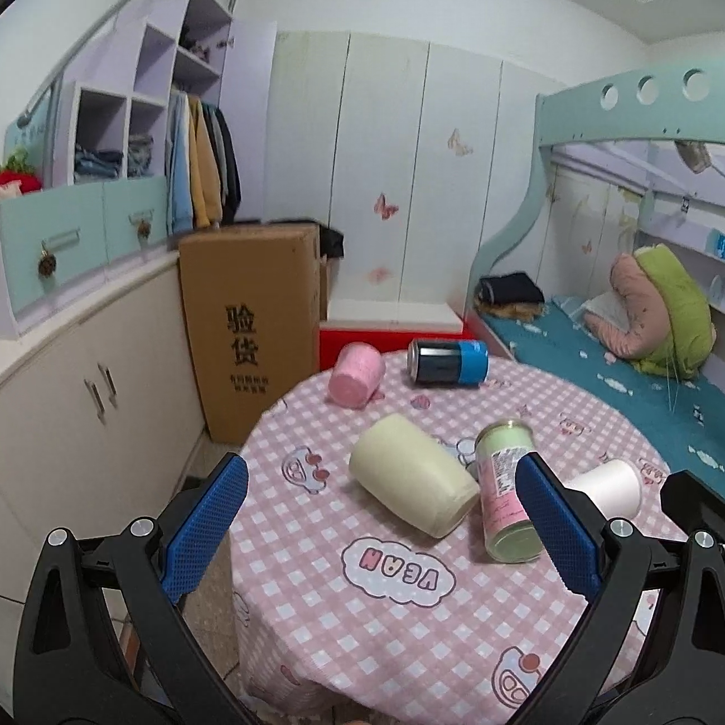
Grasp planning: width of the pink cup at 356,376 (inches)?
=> The pink cup at 356,376: about 2.5 in.
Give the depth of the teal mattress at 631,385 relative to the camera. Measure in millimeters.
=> Estimated at 1130 mm.
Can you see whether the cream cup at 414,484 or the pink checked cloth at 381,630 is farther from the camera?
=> The cream cup.
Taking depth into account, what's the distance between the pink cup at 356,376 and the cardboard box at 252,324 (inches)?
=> My estimate is 30.4 in.
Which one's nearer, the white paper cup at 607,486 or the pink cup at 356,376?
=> The nearer one is the white paper cup.
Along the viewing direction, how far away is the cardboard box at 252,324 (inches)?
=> 42.5 in or so.
